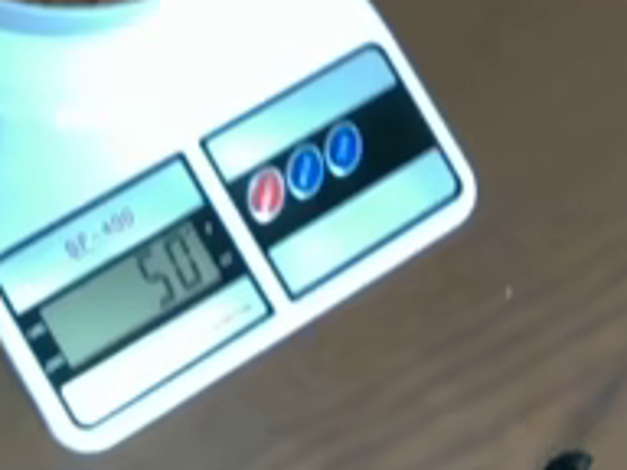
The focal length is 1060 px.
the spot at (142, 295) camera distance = 30.3 cm
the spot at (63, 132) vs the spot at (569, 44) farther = the spot at (569, 44)
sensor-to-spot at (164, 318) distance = 30.5 cm
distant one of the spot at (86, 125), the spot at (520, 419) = the spot at (520, 419)
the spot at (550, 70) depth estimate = 38.1 cm
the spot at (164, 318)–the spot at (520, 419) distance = 11.7 cm
